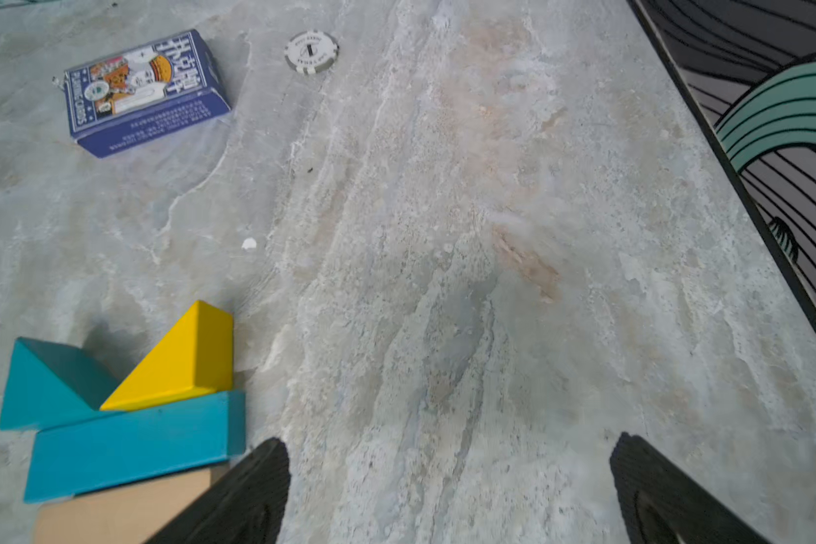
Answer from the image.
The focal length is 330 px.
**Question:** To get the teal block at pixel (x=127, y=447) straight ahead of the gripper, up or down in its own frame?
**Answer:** down

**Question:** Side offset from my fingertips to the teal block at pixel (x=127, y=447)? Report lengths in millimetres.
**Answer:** 149 left

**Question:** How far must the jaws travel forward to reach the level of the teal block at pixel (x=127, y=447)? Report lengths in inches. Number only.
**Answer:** 1.7

